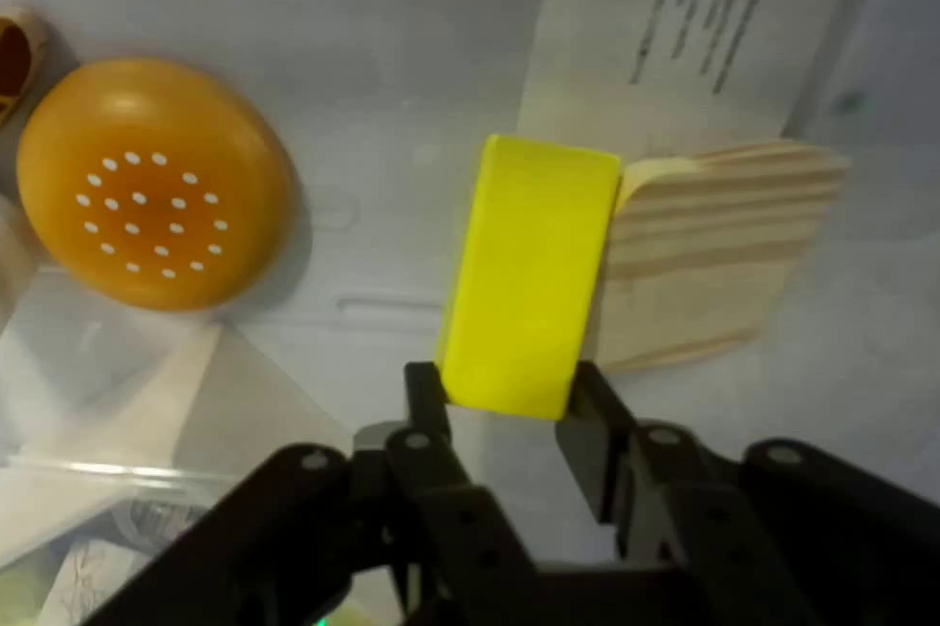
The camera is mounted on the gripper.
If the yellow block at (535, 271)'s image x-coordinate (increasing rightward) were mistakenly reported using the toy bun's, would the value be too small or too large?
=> too small
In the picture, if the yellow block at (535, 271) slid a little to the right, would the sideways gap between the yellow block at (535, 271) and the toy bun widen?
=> yes
